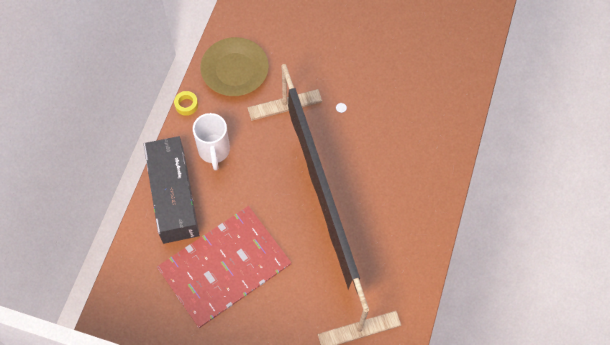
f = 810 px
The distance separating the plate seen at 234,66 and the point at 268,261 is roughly 0.46 m.
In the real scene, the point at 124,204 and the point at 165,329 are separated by 0.97 m, point to point.
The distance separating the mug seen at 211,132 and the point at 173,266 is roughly 0.30 m.
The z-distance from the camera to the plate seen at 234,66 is 1.80 m.
